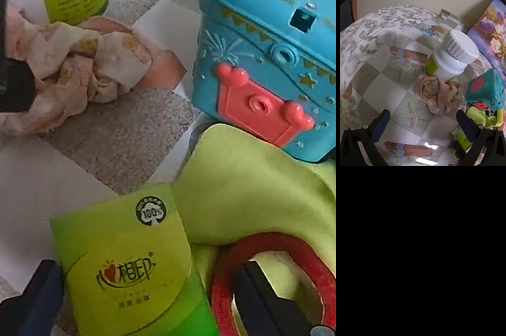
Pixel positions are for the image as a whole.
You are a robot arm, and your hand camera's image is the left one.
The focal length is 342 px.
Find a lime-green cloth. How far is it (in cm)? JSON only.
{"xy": [256, 189], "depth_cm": 13.4}
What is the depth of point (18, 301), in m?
0.087
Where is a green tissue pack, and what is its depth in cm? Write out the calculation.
Position in the image: (133, 291)
Edges: (69, 304), (195, 263)
Span in the image = sqrt((195 - 69)^2 + (304 - 263)^2) = 133 px
Real span ≈ 4.6 cm
Distance from the camera = focal length * real span / span in the image = 342 * 4.6 / 133 = 11.8 cm
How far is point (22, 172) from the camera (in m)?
0.156
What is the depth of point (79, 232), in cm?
12.1
